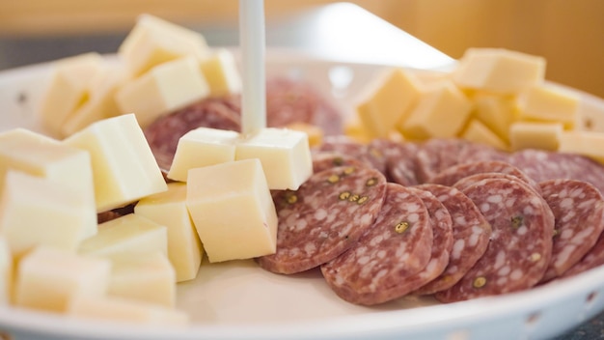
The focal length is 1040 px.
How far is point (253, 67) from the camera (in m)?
0.29
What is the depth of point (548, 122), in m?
0.34
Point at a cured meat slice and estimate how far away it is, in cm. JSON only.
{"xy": [324, 217], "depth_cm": 27.7}
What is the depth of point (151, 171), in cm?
26.5
